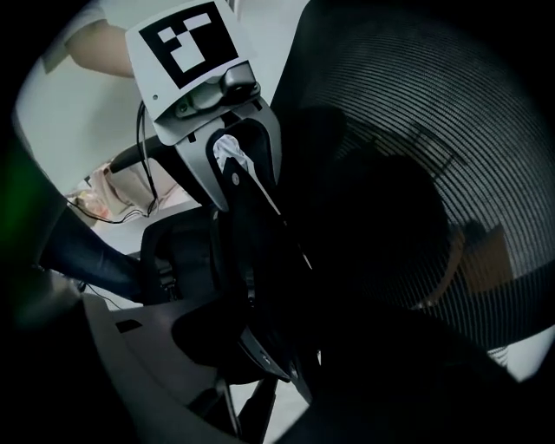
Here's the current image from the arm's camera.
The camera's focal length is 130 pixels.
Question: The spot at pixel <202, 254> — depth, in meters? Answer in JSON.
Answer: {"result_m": 0.333}

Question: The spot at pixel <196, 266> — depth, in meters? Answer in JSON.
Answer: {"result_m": 0.318}

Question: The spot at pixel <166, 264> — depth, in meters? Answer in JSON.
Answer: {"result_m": 0.295}

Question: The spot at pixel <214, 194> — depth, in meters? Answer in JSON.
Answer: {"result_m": 0.137}

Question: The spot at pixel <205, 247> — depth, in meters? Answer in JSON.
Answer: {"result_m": 0.343}

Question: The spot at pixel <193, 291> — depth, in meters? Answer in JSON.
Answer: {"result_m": 0.287}

